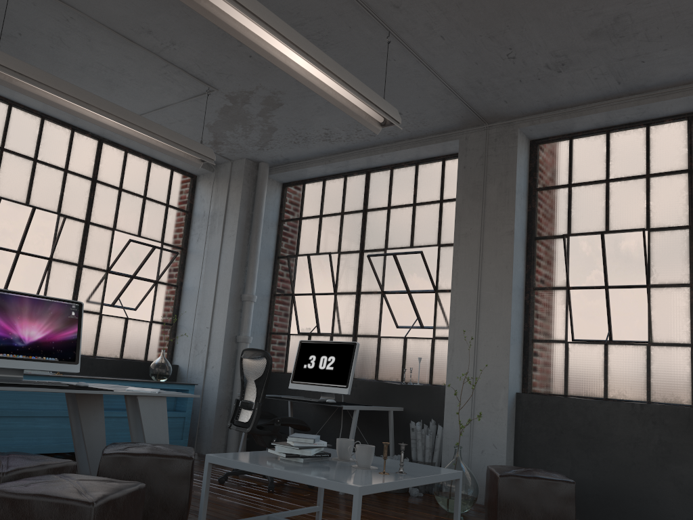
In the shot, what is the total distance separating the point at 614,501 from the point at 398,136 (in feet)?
12.0

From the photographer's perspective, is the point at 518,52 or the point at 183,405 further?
the point at 183,405

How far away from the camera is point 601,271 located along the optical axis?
485 cm

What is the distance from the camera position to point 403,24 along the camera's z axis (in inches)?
159

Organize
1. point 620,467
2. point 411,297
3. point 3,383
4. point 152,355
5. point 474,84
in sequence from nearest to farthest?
1. point 3,383
2. point 620,467
3. point 474,84
4. point 411,297
5. point 152,355

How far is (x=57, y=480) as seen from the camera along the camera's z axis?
232 centimetres

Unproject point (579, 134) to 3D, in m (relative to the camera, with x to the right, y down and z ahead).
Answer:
(2.02, -1.23, 5.19)

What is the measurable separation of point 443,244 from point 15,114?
4214 millimetres

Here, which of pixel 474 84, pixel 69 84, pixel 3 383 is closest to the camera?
pixel 3 383

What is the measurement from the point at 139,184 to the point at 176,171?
1.78 ft

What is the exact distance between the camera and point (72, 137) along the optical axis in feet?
19.8

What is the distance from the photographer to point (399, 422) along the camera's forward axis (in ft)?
18.2

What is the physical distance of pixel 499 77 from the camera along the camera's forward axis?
460 centimetres

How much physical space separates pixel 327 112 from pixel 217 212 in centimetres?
209

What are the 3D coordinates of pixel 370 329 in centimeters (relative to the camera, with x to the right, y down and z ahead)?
(25, 54, 615)

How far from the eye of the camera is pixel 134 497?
2387mm

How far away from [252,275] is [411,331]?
29.7 meters

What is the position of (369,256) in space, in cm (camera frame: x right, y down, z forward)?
(22, -20, 592)

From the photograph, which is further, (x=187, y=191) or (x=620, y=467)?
(x=187, y=191)

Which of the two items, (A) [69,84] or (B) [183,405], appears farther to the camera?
(B) [183,405]

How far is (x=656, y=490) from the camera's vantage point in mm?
4239

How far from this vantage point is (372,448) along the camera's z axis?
3.08m

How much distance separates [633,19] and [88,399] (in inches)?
179
